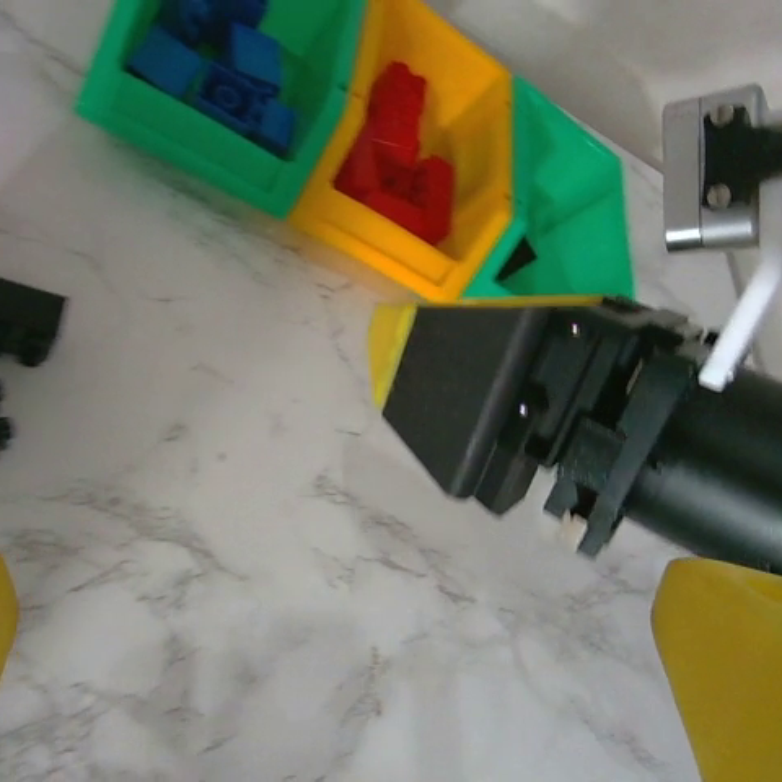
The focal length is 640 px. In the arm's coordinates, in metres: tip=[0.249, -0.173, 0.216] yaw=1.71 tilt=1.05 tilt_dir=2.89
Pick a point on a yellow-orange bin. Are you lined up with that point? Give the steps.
Yellow-orange bin: at (468, 126)
Going straight down, the gripper lands at: (46, 632)
Error right in the image ≈ 0.214 m
Error up in the image ≈ 0.350 m
Image right, in the arm's axes = (cos(yaw), sin(yaw)) = (cos(1.71), sin(1.71)) = (-0.139, 0.990)
Image up, in the arm's axes = (-sin(yaw), cos(yaw)) = (-0.990, -0.139)
Move = error right × image right + error up × image up = 0.214 × (-0.139, 0.990) + 0.350 × (-0.990, -0.139) = (-0.376, 0.163) m
New position = tip + move = (0.249, -0.173) + (-0.376, 0.163) = (-0.127, -0.010) m
Length of the move = √((-0.376)² + 0.163²) = 0.410 m
Lined up (within 0.02 m)? 0.410 ≥ 0.02, so no
